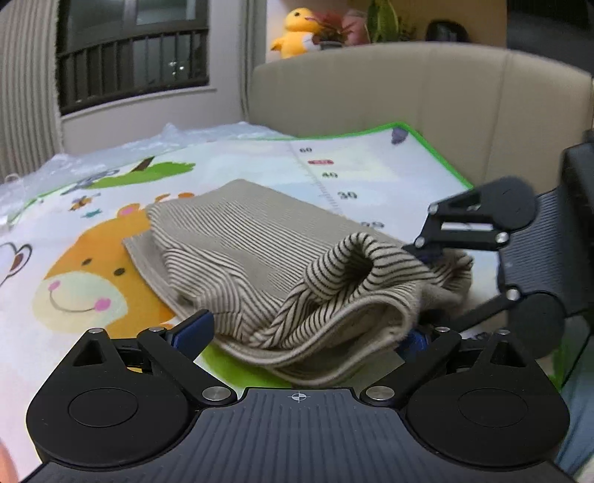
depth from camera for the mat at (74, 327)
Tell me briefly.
Roughly 172 mm.
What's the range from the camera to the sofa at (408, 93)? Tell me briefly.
The sofa at (408, 93) sits about 537 mm away.
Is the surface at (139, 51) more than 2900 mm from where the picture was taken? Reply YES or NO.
NO
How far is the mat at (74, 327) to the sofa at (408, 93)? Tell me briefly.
approx 714 mm
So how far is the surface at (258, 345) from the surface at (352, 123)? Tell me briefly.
~727 mm
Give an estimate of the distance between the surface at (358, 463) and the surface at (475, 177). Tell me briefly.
The distance is about 556 mm.
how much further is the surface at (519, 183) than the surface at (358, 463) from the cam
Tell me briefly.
Around 103 mm deeper.
